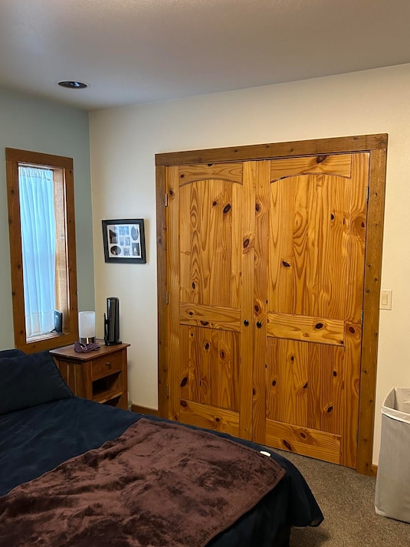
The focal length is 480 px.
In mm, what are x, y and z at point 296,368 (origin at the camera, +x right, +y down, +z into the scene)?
(649, 679, 3388)

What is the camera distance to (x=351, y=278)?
315cm

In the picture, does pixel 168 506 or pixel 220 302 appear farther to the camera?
pixel 220 302

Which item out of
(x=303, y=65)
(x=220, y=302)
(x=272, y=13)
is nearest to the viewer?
(x=272, y=13)

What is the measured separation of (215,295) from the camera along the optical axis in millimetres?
3691

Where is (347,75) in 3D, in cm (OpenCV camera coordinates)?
(90, -125, 308)

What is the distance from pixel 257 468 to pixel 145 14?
6.90 feet

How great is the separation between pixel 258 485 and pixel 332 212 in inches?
72.6

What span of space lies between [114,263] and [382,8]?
279 cm

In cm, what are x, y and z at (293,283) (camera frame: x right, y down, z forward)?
(62, 7, 336)

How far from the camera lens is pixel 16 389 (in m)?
2.81

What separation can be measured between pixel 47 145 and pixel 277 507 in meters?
3.08

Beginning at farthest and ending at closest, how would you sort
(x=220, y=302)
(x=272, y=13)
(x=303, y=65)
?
(x=220, y=302), (x=303, y=65), (x=272, y=13)

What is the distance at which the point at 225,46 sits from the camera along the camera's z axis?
259 centimetres

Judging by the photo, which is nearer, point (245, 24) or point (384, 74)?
point (245, 24)

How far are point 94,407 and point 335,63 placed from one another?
2502mm

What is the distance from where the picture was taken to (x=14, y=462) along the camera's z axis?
2.22m

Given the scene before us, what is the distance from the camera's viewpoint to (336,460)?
328 centimetres

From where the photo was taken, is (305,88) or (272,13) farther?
(305,88)

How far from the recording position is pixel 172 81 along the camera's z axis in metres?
3.25

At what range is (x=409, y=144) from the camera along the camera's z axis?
2.91 metres

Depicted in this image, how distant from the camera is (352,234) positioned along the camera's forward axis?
313cm

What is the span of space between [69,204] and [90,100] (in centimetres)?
83
